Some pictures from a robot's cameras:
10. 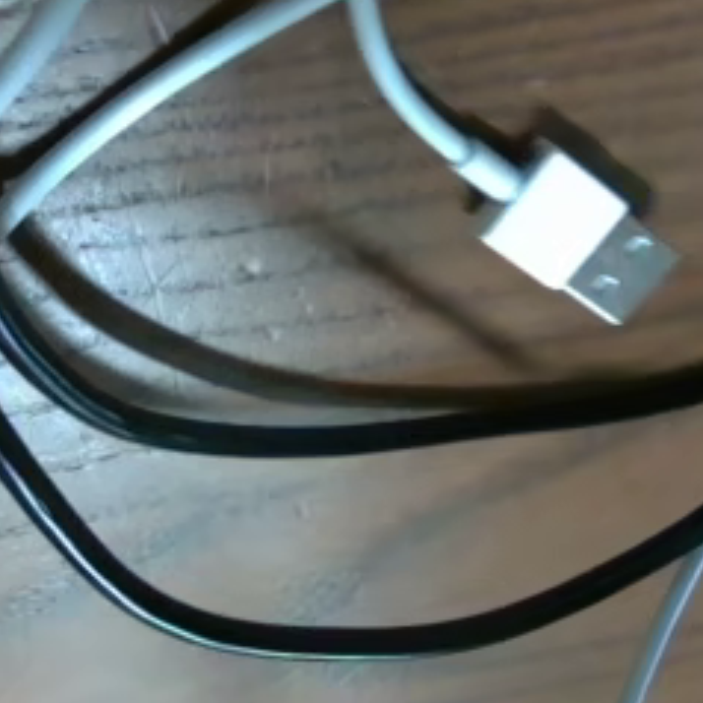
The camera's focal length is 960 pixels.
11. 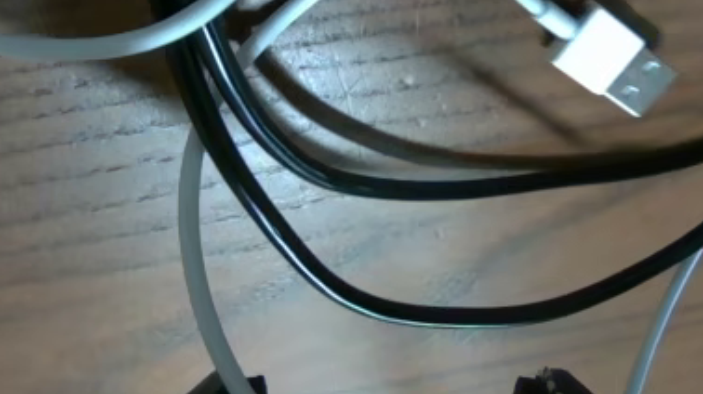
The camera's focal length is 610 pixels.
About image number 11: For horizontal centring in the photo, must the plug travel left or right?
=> left
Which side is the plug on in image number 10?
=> right
